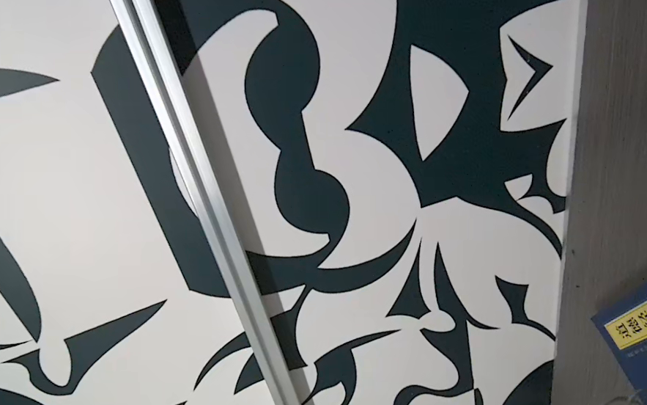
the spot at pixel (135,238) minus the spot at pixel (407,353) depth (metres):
-0.17
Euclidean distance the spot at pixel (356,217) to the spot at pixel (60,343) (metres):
0.35
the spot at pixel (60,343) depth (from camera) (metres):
0.54
